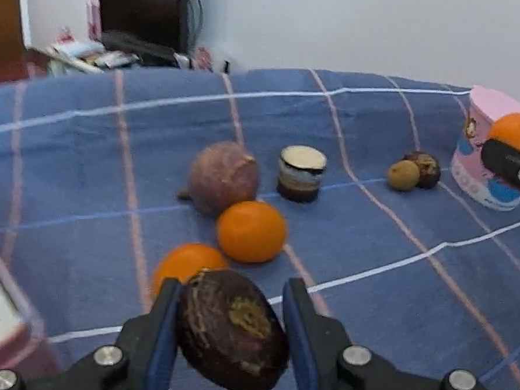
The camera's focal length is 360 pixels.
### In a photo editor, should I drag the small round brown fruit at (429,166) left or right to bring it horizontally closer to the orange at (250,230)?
left

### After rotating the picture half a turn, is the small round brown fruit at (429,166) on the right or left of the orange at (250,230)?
left

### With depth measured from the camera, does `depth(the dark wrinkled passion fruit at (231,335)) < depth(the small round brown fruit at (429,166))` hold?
yes

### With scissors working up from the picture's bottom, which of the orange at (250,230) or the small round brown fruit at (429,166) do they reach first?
the orange

